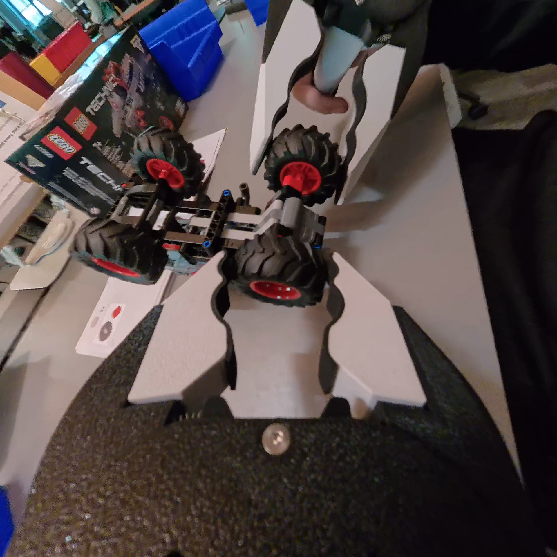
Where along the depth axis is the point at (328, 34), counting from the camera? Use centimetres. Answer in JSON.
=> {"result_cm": 17}
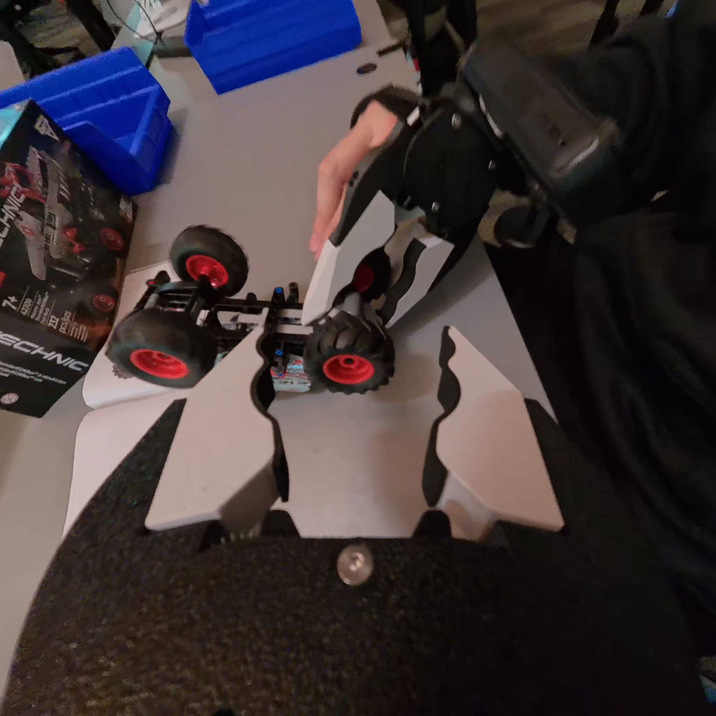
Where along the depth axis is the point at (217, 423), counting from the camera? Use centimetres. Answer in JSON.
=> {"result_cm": 8}
